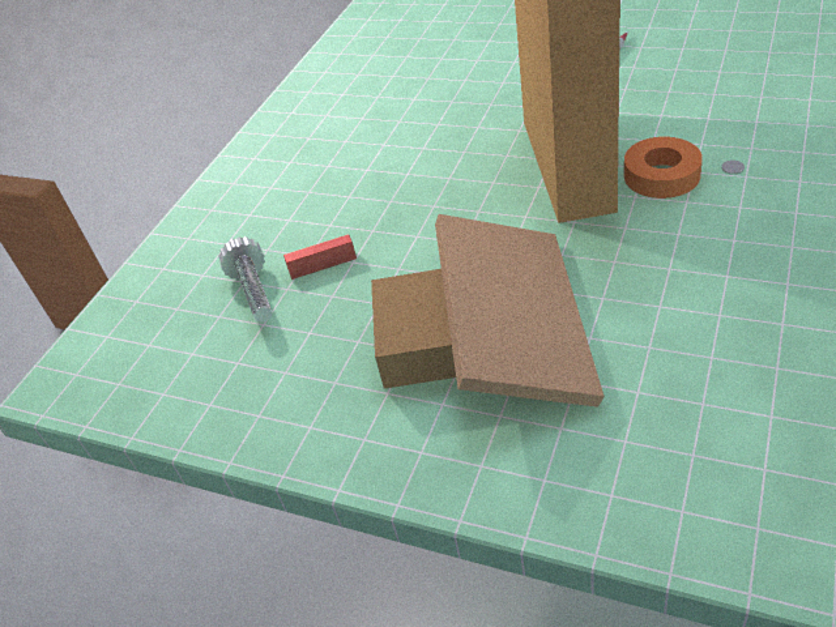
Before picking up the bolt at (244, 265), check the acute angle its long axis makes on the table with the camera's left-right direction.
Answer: About 69°
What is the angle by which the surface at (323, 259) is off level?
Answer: About 89°
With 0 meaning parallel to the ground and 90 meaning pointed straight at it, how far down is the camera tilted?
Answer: About 44°
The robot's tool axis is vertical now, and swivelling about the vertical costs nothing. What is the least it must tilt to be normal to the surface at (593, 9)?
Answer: About 90°
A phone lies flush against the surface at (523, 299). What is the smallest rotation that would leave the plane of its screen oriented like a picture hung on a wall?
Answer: About 66°
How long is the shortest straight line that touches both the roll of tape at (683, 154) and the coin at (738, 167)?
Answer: About 2 centimeters
